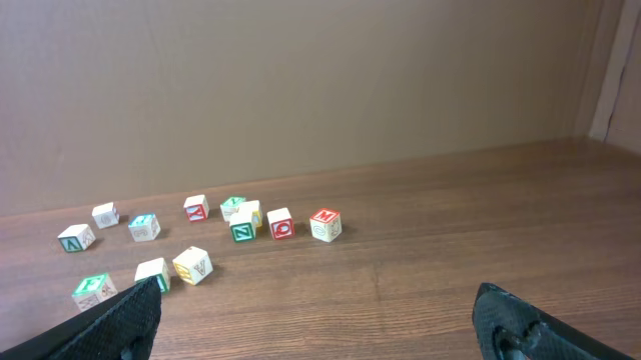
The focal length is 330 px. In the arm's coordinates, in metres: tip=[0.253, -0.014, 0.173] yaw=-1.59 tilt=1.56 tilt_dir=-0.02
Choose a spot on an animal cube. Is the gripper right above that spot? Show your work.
Animal cube: pixel (192, 263)
Spot straight below the gripper: below the image
Offset right in the image ≈ -0.169 m
Offset up in the image ≈ 0.230 m
Image right, in the arm's axes = (cos(yaw), sin(yaw)) = (cos(-1.59), sin(-1.59)) = (-0.019, -1.000)
Image up, in the arm's axes = (-sin(yaw), cos(yaw)) = (1.000, -0.019)
Move = offset right × image right + offset up × image up = -0.169 × (-0.019, -1.000) + 0.230 × (1.000, -0.019) = (0.233, 0.165) m
Target = tip + move = (0.253, -0.014) + (0.233, 0.165) = (0.486, 0.151) m
Length of the move = √(0.233² + 0.165²) = 0.286 m
Lined up (within 0.02 m)? 0.286 ≥ 0.02, so no
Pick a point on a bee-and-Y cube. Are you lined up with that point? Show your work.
Bee-and-Y cube: pixel (96, 289)
Spot straight below the gripper: below the image
Offset right in the image ≈ -0.270 m
Offset up in the image ≈ 0.200 m
Image right, in the arm's axes = (cos(yaw), sin(yaw)) = (cos(-1.59), sin(-1.59)) = (-0.019, -1.000)
Image up, in the arm's axes = (-sin(yaw), cos(yaw)) = (1.000, -0.019)
Move = offset right × image right + offset up × image up = -0.270 × (-0.019, -1.000) + 0.200 × (1.000, -0.019) = (0.205, 0.266) m
Target = tip + move = (0.253, -0.014) + (0.205, 0.266) = (0.458, 0.252) m
Length of the move = √(0.205² + 0.266²) = 0.336 m
Lined up (within 0.02 m)? 0.336 ≥ 0.02, so no
